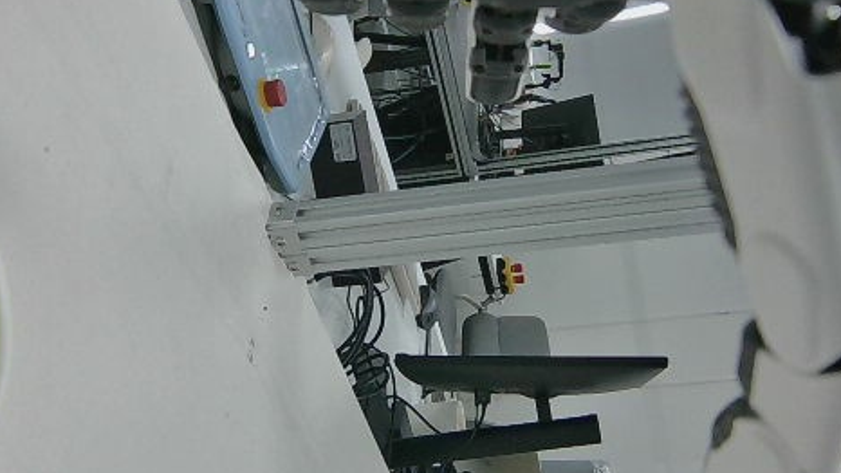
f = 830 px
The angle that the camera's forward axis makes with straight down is 79 degrees.
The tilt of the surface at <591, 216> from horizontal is 89 degrees.
